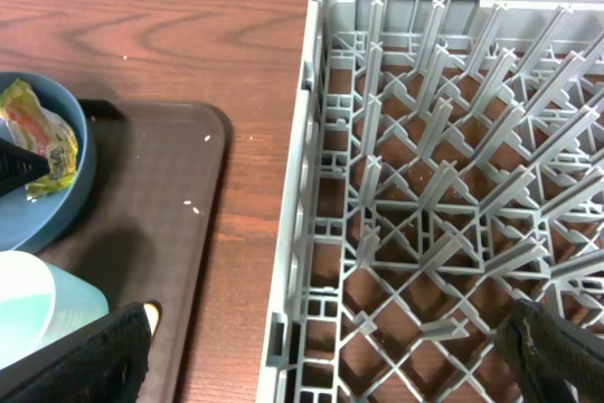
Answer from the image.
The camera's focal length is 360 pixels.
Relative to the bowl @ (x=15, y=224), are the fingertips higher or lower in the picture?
lower
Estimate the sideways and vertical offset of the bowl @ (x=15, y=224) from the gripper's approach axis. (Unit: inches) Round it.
11 to the left; 4 down
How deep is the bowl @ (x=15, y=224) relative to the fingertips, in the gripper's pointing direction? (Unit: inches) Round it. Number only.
9
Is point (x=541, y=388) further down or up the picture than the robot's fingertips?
down
